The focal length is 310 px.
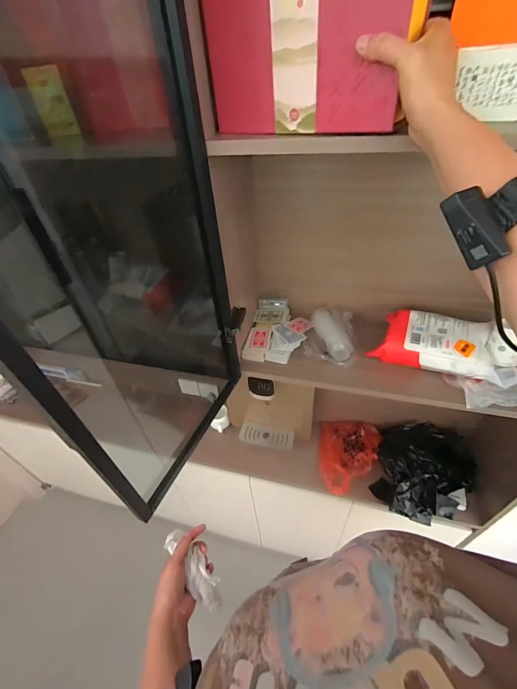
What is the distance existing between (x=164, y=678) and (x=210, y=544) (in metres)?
0.976

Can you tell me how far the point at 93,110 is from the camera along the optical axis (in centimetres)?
54.6

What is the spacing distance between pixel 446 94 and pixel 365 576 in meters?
0.469

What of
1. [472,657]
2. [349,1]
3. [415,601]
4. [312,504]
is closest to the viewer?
[472,657]

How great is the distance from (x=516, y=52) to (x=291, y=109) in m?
0.268

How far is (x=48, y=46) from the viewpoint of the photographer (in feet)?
1.744

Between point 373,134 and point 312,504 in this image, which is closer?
point 373,134

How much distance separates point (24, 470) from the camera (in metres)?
1.742

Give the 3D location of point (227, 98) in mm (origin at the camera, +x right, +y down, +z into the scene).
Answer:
(-43, -348, 436)

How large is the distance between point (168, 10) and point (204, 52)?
8.4cm

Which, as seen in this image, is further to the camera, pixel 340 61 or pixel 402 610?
pixel 340 61

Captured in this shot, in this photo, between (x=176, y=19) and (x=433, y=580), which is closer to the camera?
(x=433, y=580)

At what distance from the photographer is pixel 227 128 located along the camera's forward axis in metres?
0.455

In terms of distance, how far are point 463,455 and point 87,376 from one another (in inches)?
59.96

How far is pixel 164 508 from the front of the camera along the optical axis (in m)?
1.415

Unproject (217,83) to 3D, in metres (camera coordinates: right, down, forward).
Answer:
(-0.058, -0.369, 0.435)

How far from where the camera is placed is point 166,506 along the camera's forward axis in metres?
1.427

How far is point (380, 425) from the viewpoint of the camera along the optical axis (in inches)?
45.21

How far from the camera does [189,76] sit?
1.259 ft

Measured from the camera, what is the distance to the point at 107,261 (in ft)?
2.970

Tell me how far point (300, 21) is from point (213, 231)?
273mm

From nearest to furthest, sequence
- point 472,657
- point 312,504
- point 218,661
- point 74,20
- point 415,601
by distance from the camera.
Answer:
point 472,657, point 415,601, point 218,661, point 74,20, point 312,504

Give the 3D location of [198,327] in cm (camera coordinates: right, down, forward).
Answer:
(-16.8, -4.9, 86.3)
